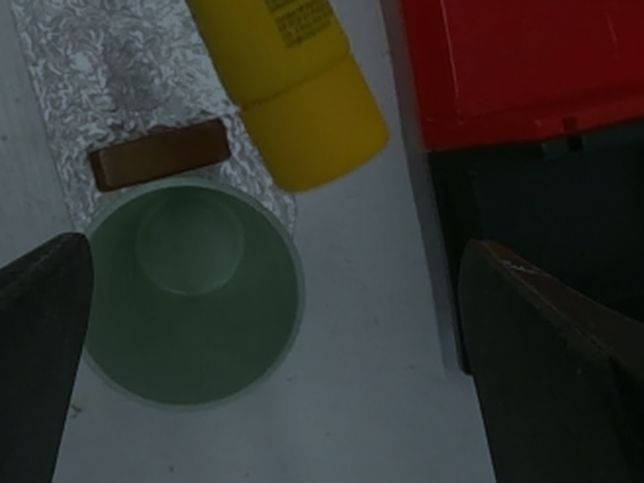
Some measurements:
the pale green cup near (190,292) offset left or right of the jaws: 4.8 centimeters left
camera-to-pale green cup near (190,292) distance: 41.0 centimeters
